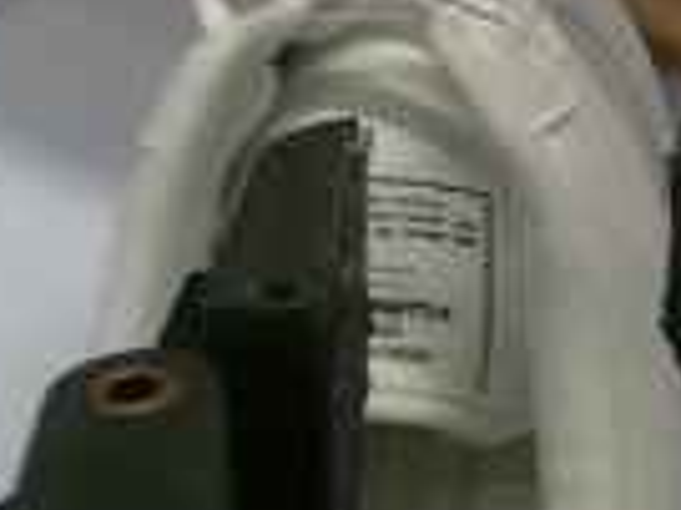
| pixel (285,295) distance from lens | 7.7 cm. |
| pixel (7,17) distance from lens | 37.7 cm. |
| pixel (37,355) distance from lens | 27.2 cm. |
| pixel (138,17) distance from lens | 36.6 cm. |
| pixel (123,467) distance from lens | 6.5 cm. |
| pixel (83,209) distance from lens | 30.6 cm. |
